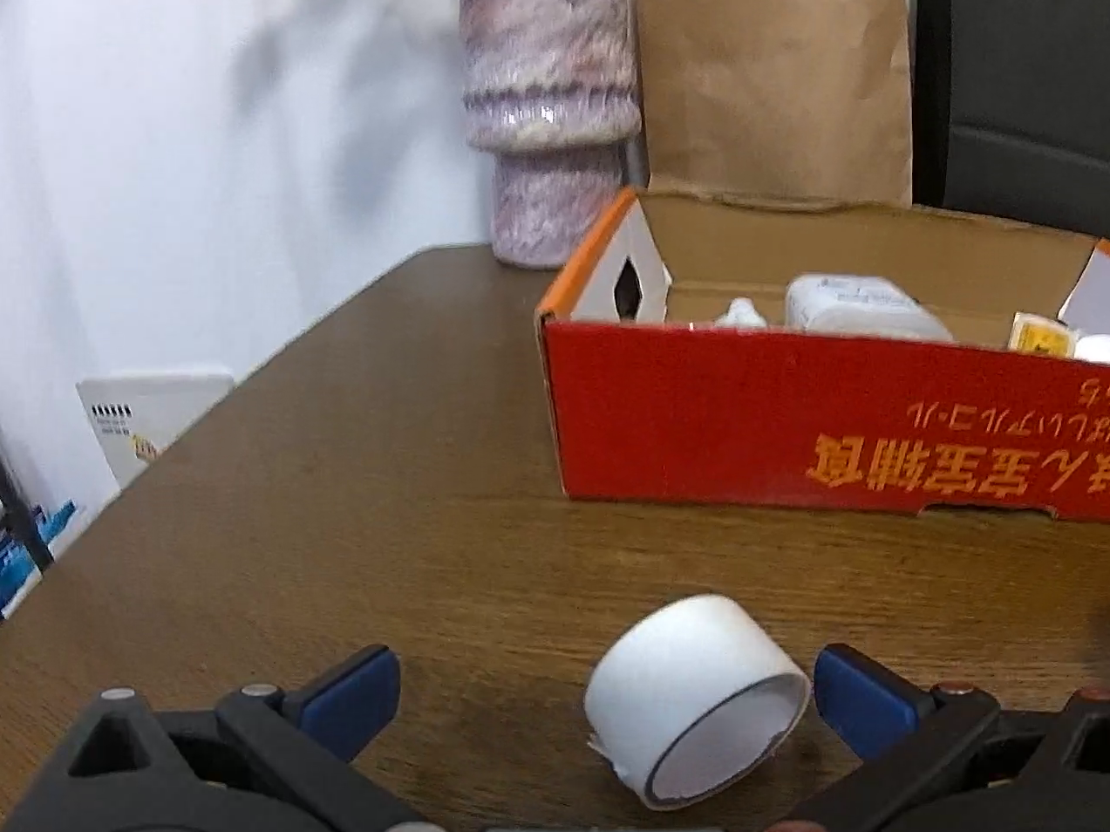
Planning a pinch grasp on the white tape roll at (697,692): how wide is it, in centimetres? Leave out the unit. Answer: 4.3
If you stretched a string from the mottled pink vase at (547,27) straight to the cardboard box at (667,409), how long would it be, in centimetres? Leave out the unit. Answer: 32.4
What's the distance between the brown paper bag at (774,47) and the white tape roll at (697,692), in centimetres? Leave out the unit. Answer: 45.6
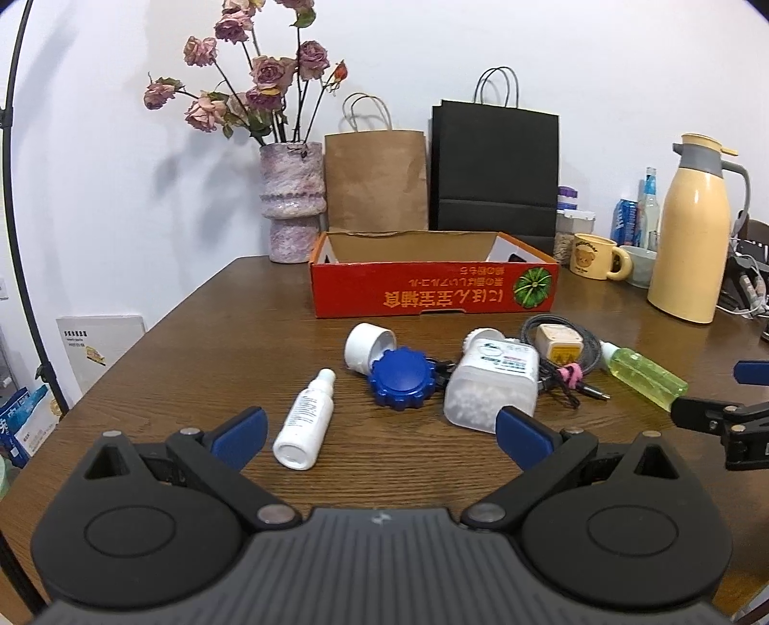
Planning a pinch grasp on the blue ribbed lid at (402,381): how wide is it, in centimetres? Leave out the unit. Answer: 5.1
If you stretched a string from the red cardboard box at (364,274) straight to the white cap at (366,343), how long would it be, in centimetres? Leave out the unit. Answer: 14.0
